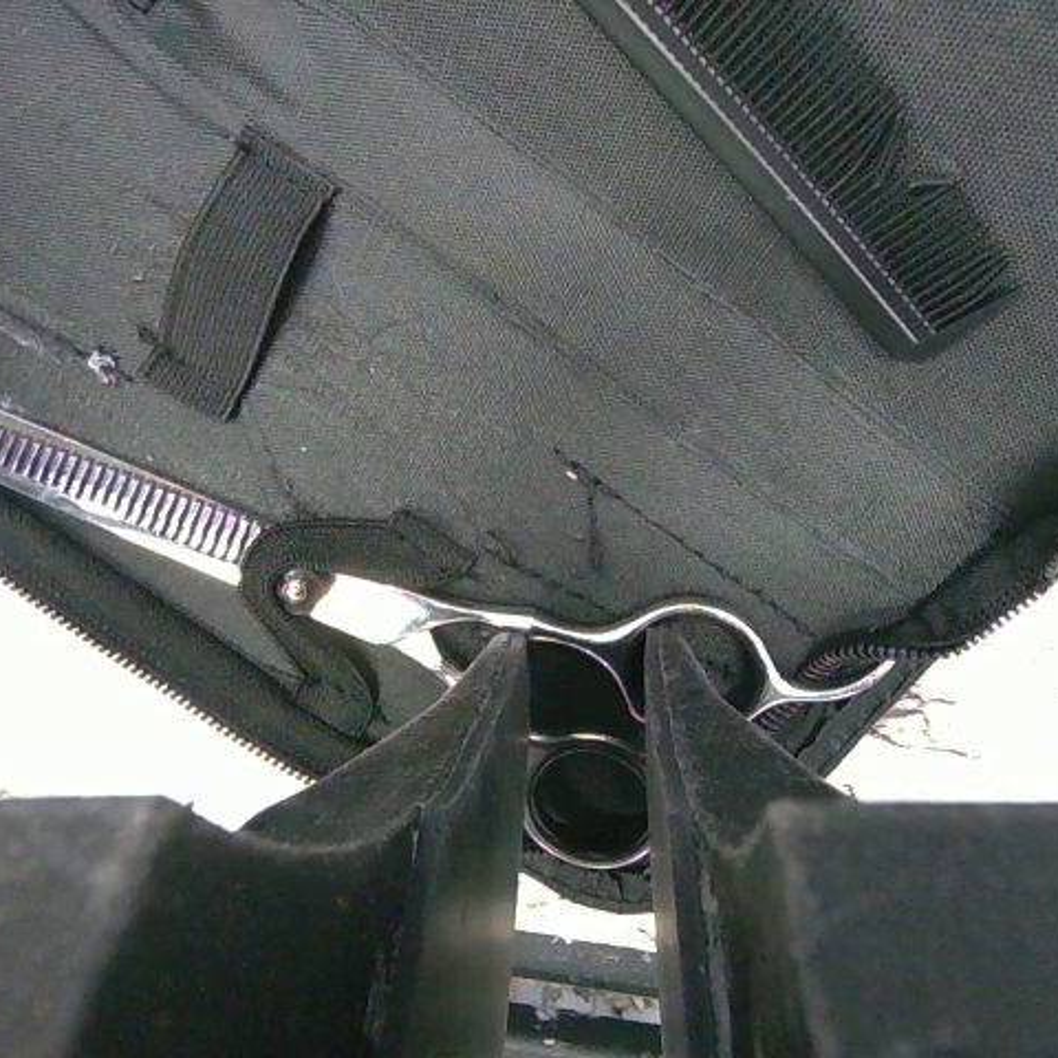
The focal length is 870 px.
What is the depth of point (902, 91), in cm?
11.6
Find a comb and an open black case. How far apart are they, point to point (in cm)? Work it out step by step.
Comb: at (812, 155), depth ≈ 11.9 cm
Open black case: at (571, 331), depth ≈ 13.5 cm
Offset across the image ≈ 4.0 cm
Depth offset = 13.5 − 11.9 = 1.6 cm
Total distance = √(offset across the image² + depth offset²) = √(4.0² + 1.6²) = 4.3 cm
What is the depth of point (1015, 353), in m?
0.127
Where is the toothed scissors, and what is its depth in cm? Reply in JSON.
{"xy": [106, 481], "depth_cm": 14.9}
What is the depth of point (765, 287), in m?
0.129
